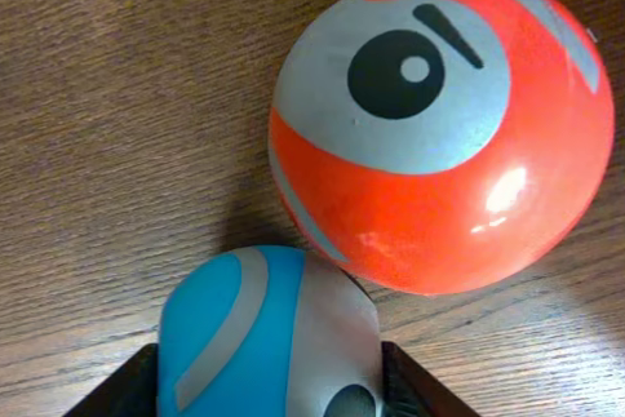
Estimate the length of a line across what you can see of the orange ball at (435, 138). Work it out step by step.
Real span ≈ 5.2 cm
Endpoints: (269, 138), (612, 138)
Apparent span = 612 - 269 = 343 px
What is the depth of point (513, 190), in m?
0.057
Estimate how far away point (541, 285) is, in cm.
12.0
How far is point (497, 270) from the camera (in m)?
0.065
